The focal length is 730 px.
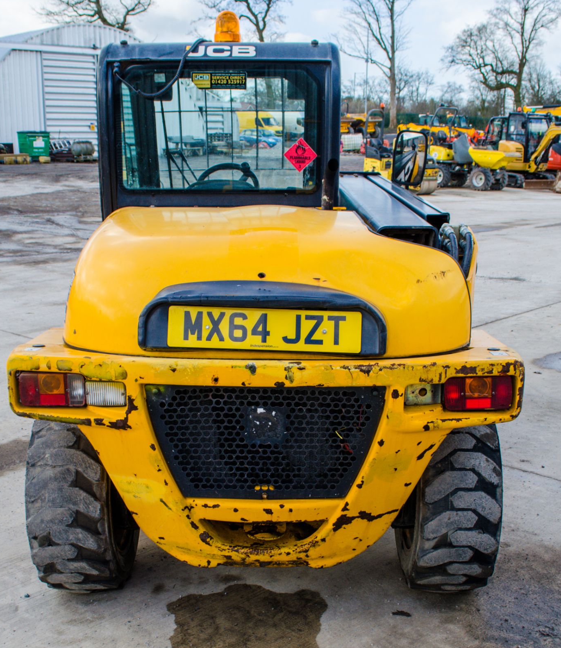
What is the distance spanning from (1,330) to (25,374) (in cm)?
433

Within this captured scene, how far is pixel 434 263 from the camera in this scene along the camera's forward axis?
245 cm

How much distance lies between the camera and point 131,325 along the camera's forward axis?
224 cm

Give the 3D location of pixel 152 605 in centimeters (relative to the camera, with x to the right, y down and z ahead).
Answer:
(-48, 105, 271)

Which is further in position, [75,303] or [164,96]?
[164,96]

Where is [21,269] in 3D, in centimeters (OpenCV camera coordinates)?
(-335, -70, 931)

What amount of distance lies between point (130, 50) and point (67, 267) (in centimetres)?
661

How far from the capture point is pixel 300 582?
2888 millimetres

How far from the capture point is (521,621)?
8.68 ft

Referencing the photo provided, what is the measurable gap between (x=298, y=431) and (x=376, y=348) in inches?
14.4

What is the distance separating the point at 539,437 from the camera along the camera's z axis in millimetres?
4339

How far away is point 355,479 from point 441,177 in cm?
2228

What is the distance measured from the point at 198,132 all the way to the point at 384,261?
1342 millimetres

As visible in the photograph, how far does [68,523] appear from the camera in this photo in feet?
8.30

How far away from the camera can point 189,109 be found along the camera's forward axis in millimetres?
3300

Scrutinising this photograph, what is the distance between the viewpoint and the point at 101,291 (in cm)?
232

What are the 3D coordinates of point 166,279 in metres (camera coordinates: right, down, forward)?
(-0.36, -0.14, 2.30)

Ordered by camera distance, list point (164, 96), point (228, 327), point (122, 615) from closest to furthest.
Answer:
point (228, 327) < point (122, 615) < point (164, 96)

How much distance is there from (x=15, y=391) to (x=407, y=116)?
162ft

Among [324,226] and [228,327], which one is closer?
[228,327]

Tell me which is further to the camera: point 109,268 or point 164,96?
point 164,96

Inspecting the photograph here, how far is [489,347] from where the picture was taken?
2.45 m

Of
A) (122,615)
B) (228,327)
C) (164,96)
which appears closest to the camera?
(228,327)
